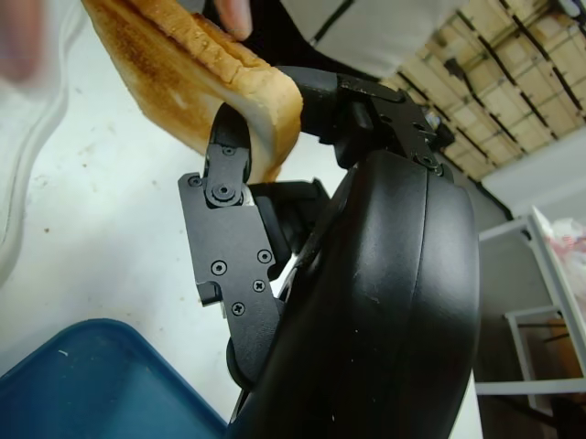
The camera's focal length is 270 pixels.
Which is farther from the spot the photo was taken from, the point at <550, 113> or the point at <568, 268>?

The more distant is the point at <550, 113>.

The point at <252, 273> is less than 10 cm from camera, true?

Yes

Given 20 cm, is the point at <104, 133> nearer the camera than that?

No

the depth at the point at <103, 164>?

It's about 24.8 cm away.

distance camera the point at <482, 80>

261.2 cm or so.

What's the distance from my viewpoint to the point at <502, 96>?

Approximately 262.0 cm.

